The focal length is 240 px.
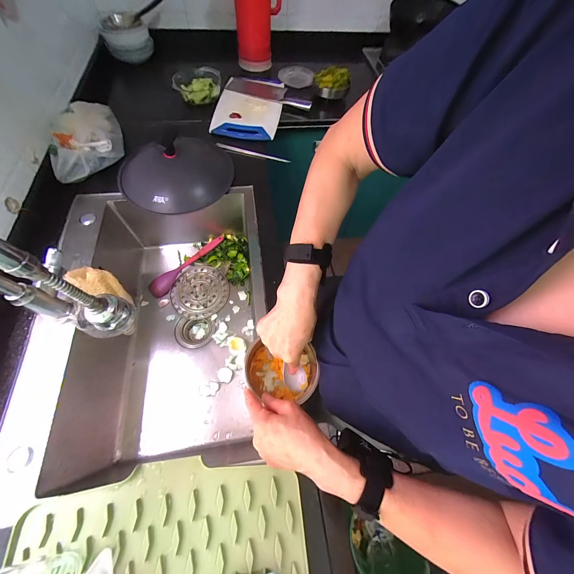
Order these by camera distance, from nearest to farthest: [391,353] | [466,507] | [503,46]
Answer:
[503,46] < [391,353] < [466,507]

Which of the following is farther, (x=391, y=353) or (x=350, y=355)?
(x=350, y=355)

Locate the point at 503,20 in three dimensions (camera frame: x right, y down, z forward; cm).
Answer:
(12.8, -15.8, 14.3)

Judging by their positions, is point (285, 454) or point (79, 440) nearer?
point (285, 454)

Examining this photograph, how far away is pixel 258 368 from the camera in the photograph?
454 millimetres

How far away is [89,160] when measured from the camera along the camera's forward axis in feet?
1.979

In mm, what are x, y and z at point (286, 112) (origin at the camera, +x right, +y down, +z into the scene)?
(-2, -577, 795)

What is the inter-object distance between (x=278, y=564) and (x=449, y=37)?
2.028 feet

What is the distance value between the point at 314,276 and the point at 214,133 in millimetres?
679

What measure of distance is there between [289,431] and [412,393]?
168 mm

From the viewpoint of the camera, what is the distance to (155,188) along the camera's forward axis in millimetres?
597

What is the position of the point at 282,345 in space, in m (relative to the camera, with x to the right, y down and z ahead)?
(-0.007, 0.086, 0.356)

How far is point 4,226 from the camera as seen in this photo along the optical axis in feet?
1.619

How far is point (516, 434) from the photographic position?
5.47 inches

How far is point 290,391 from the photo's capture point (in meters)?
0.431

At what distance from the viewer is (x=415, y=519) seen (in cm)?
24.4

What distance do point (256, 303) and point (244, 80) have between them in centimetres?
83.3

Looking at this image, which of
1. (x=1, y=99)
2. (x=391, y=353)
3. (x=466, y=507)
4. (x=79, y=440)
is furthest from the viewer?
(x=1, y=99)

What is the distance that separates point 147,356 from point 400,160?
0.707m

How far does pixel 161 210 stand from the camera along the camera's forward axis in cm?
60.3

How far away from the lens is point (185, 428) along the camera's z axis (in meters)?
0.565

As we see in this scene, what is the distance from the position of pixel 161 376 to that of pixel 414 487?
58.9cm

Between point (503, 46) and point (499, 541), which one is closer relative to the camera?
point (503, 46)
